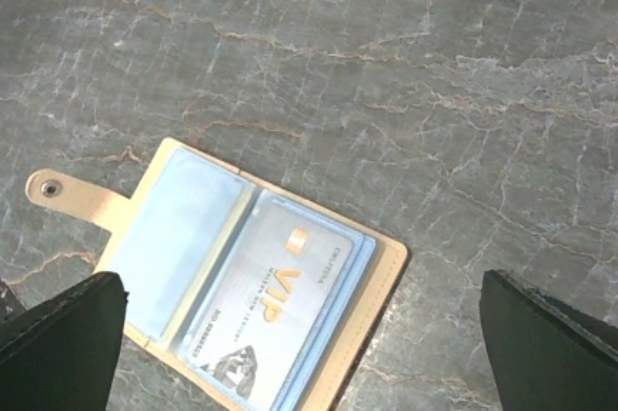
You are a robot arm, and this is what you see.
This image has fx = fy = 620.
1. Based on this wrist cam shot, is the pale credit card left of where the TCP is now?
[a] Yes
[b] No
a
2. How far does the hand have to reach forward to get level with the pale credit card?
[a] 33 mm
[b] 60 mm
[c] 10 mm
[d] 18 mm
b
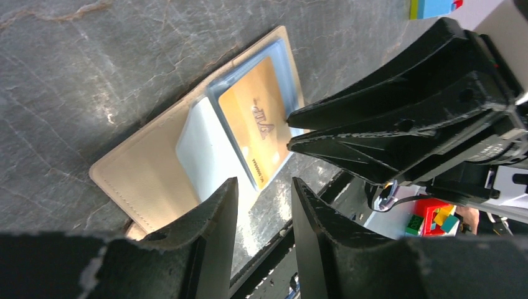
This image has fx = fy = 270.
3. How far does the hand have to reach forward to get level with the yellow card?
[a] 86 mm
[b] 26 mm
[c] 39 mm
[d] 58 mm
d
